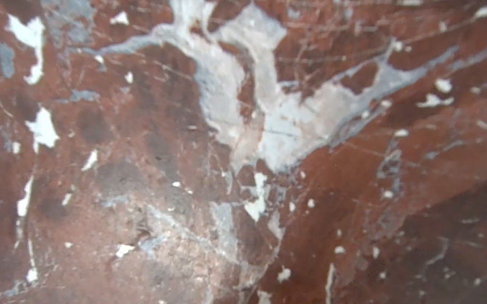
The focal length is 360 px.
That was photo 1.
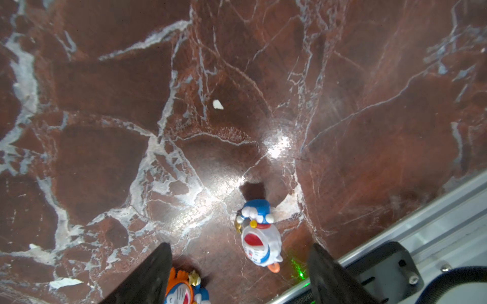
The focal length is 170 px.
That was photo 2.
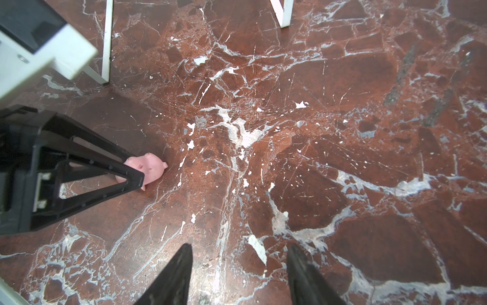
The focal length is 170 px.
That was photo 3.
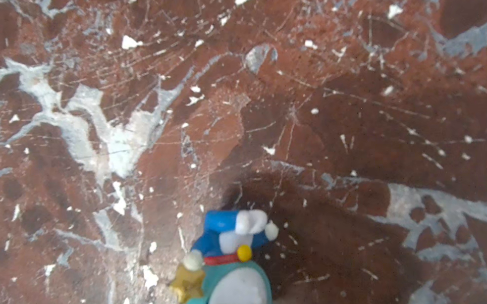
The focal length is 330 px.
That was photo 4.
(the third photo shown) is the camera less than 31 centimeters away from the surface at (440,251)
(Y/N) Y
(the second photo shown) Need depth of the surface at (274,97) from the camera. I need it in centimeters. 11.5
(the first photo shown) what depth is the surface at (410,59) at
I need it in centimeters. 8.9
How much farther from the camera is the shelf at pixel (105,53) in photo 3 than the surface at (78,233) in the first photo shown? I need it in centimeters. 17.5
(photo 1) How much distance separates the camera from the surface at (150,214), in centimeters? 10.6
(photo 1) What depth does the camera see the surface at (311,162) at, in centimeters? 9.6
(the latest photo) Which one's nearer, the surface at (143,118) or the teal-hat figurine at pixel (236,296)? teal-hat figurine at pixel (236,296)
